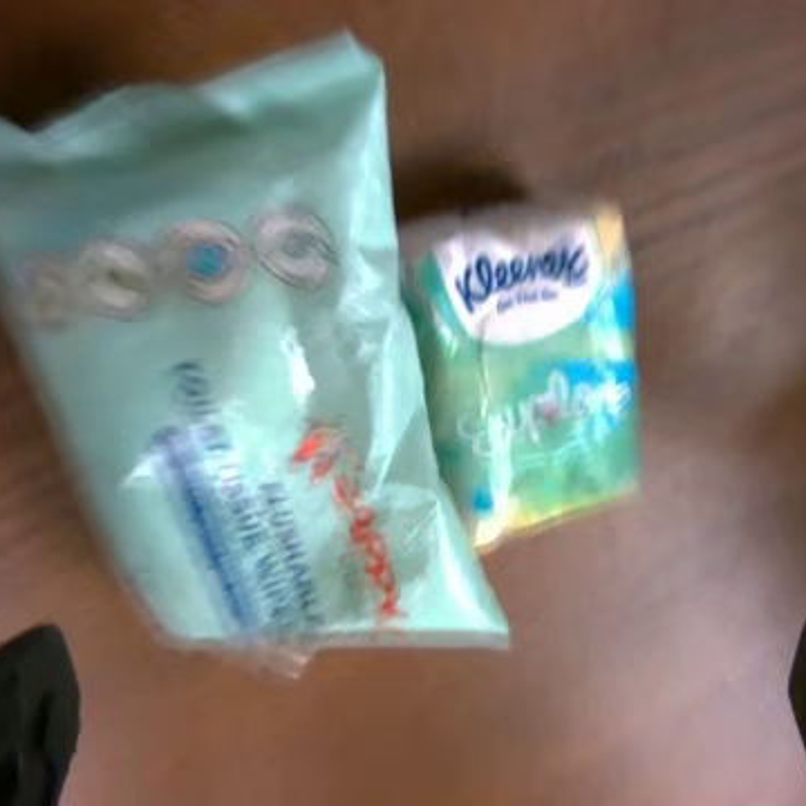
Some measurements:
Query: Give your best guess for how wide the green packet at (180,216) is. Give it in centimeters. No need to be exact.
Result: 6 centimeters
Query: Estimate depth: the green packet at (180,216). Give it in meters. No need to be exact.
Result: 0.11 meters
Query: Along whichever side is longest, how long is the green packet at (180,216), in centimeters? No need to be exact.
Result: 11 centimeters
